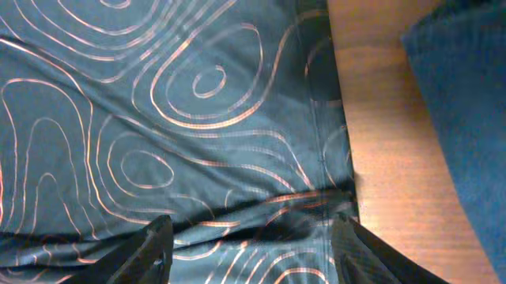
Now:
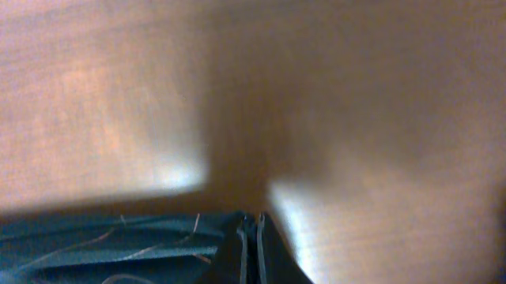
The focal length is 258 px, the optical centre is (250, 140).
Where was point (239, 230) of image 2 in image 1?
on the gripper
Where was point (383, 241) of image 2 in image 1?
out of view
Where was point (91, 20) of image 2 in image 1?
out of view
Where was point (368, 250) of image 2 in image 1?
out of view
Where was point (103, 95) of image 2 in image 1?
out of view
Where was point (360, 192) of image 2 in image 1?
out of view
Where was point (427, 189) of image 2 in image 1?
out of view
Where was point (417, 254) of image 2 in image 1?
out of view
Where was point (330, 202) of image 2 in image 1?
out of view
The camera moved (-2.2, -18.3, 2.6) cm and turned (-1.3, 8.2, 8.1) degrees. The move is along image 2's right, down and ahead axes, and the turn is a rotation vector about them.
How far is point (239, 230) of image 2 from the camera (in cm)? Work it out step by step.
Match in image 1: it moves with the camera, so can't triangulate
Depth by eye ≈ 8.1 cm
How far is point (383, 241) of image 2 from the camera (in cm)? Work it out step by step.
Match in image 1: out of view, so can't triangulate
Depth by eye ≈ 11.3 cm
